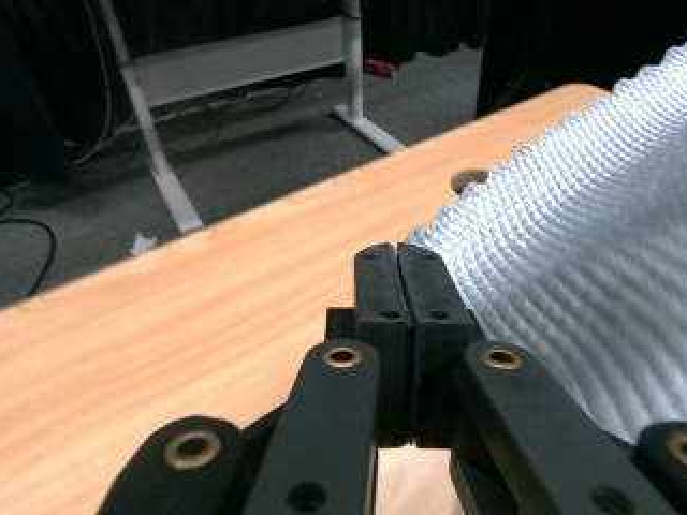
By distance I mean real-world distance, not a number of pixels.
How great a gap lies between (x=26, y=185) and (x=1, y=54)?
0.580 m

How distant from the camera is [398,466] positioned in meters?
0.230

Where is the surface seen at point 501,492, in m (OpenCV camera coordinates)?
(0.021, 0.031, 0.060)

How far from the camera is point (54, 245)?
1330mm

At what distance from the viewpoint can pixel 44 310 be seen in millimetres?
313

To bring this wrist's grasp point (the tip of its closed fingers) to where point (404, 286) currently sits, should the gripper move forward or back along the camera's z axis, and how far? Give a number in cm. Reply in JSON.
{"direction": "back", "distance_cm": 1.7}

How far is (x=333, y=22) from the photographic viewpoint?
1.561 metres

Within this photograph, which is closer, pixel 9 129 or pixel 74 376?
pixel 74 376

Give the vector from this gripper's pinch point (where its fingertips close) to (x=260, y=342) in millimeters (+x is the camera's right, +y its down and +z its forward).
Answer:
(-62, 46, 175)

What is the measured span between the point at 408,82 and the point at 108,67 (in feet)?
4.056

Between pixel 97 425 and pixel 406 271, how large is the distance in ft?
0.747

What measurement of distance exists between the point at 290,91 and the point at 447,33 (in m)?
0.917

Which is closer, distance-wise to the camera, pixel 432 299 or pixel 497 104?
pixel 432 299

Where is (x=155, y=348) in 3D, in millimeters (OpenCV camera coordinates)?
(-116, 56, 286)

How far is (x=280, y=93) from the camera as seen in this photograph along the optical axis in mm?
2012

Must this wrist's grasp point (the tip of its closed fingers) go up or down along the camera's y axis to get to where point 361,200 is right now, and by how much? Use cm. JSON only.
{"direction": "up", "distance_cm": 5.4}

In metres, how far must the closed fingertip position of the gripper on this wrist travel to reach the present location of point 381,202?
0.279

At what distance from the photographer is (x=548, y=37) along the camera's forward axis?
123.8cm

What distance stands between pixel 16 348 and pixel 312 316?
0.186 metres

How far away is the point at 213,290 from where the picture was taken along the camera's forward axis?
12.64 inches

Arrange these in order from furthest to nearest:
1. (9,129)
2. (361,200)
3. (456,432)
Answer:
(9,129), (361,200), (456,432)

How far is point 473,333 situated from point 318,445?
0.037 metres

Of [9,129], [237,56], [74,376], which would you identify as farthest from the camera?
[237,56]

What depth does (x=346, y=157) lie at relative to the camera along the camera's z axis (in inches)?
64.09

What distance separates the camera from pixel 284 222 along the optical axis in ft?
1.224

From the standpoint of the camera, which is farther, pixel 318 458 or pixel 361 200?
pixel 361 200

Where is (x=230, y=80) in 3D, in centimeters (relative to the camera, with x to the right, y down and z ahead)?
(-36.4, -57.3, 150.0)
